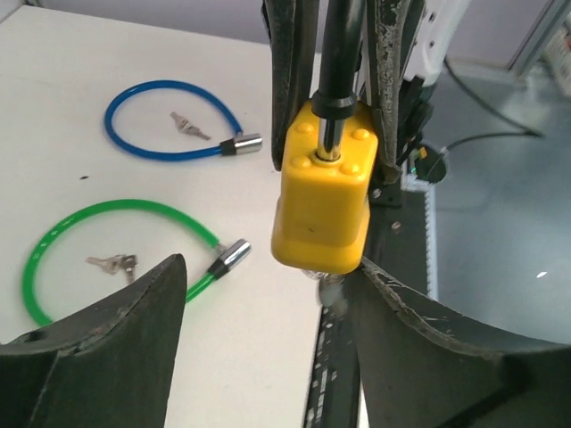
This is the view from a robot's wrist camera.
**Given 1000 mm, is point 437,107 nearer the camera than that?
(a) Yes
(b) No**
a

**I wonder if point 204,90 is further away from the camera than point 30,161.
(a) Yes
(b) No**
a

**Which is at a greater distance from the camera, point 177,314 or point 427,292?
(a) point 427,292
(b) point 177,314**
a

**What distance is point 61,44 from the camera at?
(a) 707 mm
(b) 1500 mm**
a

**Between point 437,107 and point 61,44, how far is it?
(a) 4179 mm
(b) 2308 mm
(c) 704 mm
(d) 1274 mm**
c

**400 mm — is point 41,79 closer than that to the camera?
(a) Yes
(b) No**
b

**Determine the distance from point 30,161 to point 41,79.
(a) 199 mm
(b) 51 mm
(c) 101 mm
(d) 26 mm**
a

